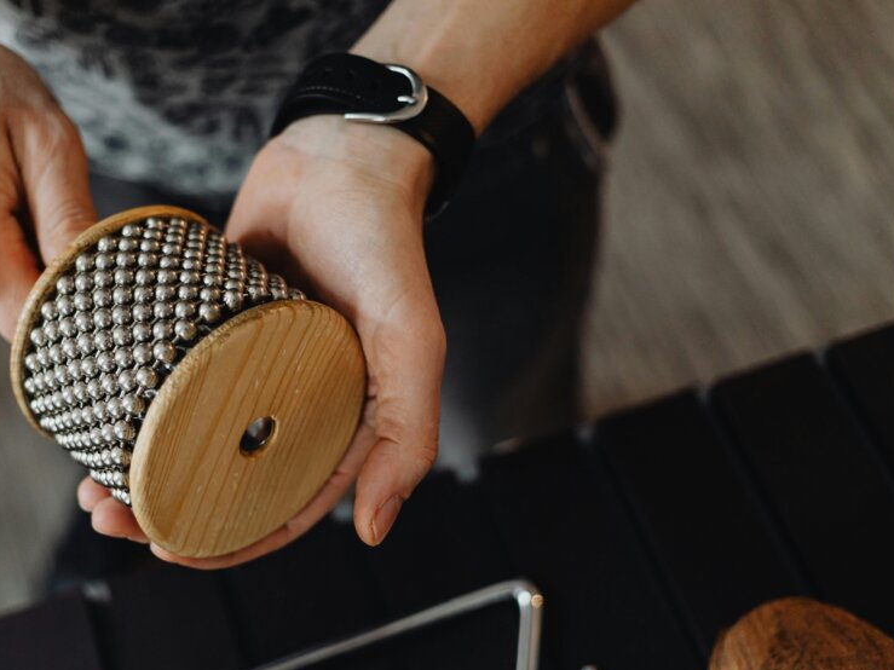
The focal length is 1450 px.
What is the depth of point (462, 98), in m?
0.476
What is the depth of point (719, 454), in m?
0.505
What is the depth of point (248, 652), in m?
0.482
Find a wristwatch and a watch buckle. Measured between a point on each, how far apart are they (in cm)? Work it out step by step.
Wristwatch: at (384, 108), depth ≈ 46.0 cm
Watch buckle: at (405, 99), depth ≈ 46.3 cm
Offset in the image plane ≈ 0.8 cm
Depth offset = 46.3 − 46.0 = 0.3 cm
Distance = √(offset in the image plane² + depth offset²) = √(0.8² + 0.3²) = 0.9 cm
